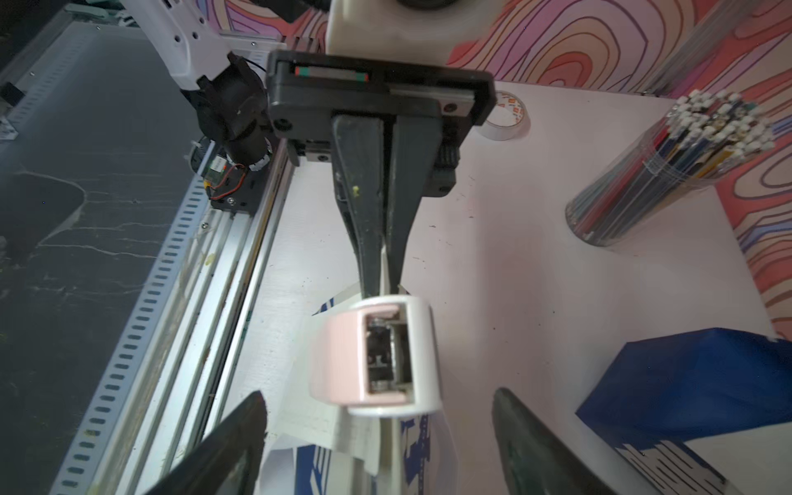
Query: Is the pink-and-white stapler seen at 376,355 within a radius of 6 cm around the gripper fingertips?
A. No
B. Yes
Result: B. Yes
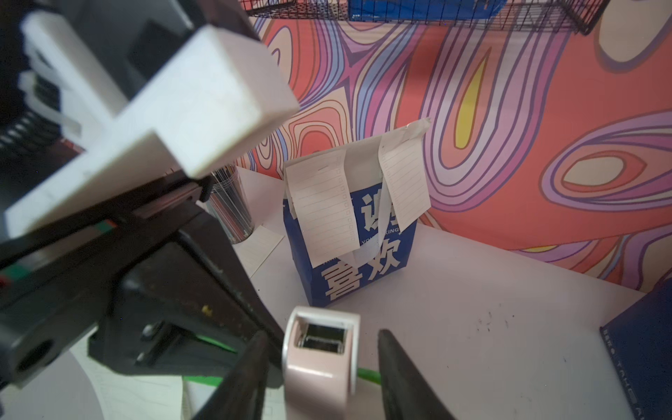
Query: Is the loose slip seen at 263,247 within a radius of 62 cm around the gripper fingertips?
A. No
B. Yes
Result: B. Yes
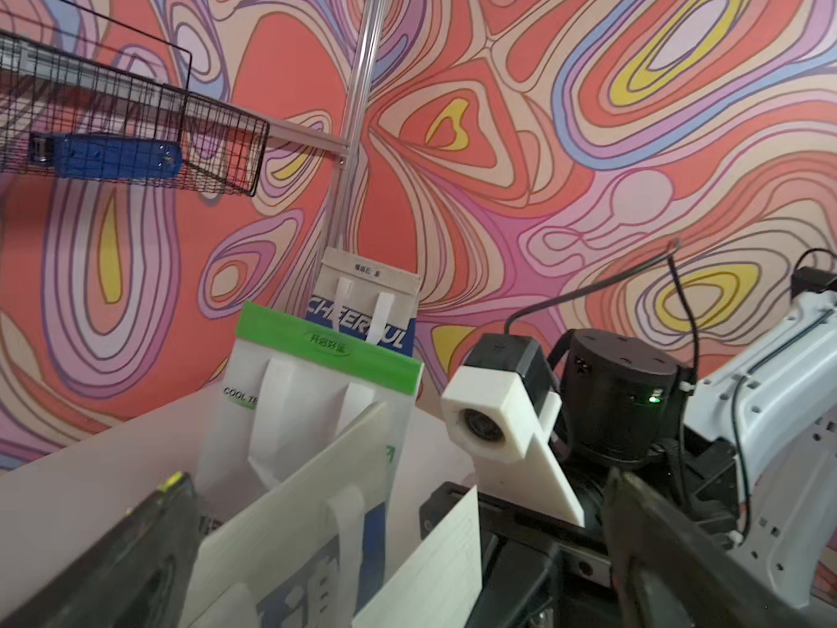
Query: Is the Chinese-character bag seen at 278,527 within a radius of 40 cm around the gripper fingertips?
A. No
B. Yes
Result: B. Yes
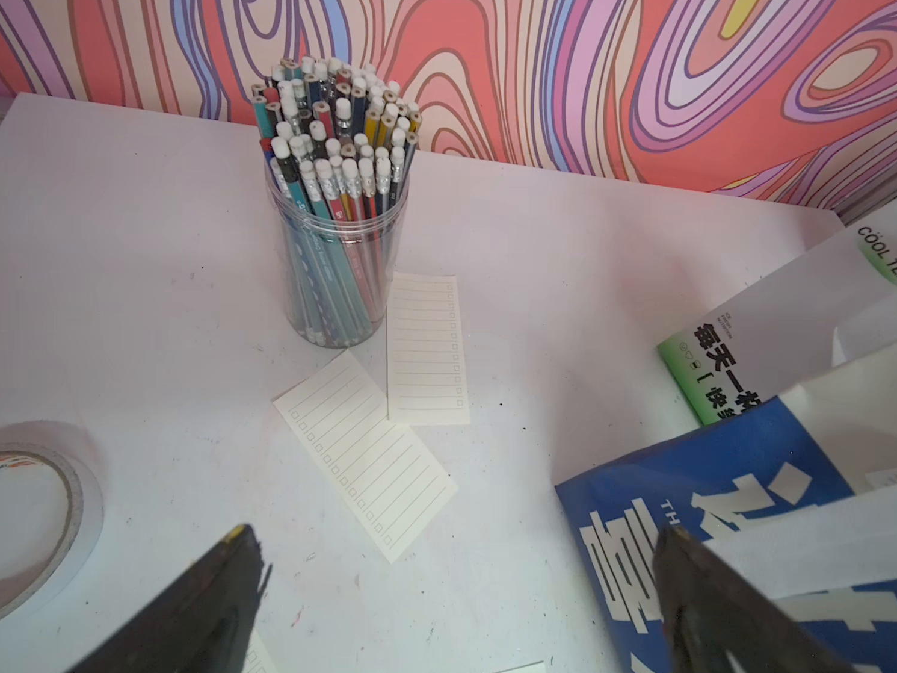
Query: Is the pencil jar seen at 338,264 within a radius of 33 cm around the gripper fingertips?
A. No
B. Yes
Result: B. Yes
